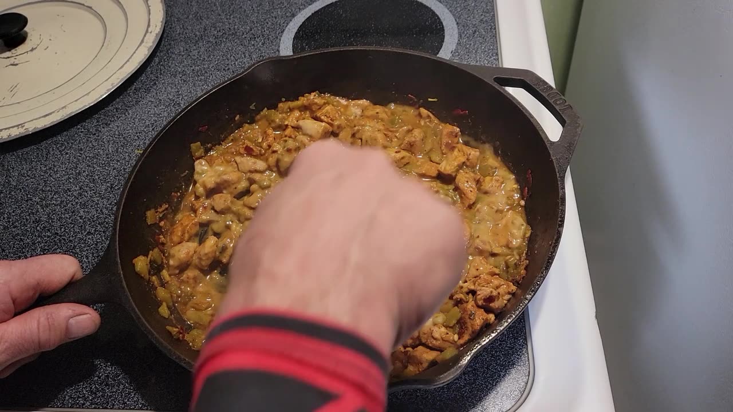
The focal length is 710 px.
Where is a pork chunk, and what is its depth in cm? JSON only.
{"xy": [492, 292], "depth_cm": 48.3}
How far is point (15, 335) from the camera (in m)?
0.43
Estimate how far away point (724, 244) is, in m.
0.55
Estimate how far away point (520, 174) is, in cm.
56.6
